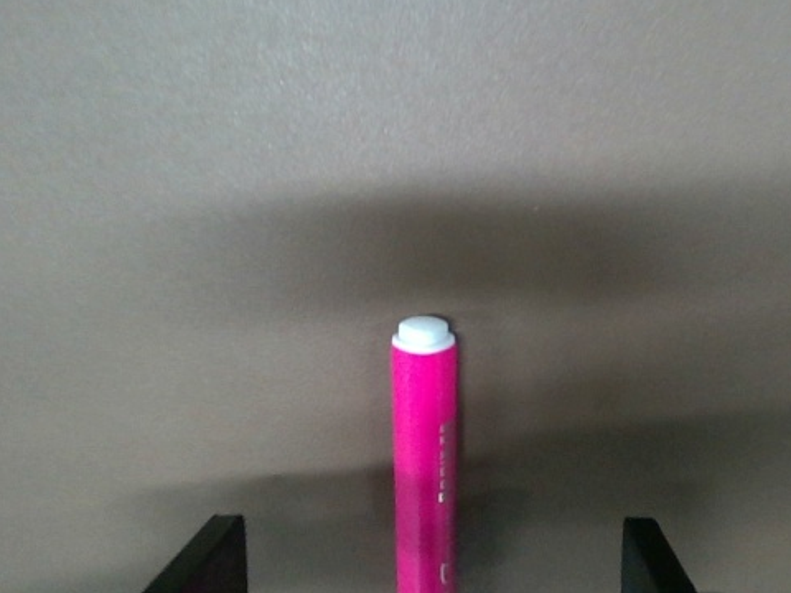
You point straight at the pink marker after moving 3 mm to the left and 13 mm up.
